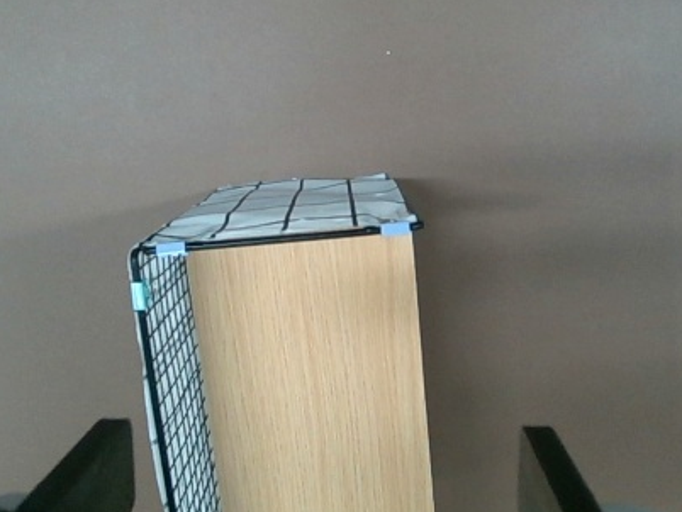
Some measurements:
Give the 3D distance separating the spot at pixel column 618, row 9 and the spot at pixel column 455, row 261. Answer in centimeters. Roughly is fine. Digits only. 26
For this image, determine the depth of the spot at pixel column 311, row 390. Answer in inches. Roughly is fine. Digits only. 17
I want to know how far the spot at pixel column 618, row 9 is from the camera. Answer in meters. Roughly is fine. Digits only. 0.54
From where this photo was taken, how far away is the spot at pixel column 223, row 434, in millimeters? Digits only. 431
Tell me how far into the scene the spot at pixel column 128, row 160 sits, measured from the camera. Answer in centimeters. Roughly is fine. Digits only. 57
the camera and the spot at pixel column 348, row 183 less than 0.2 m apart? no
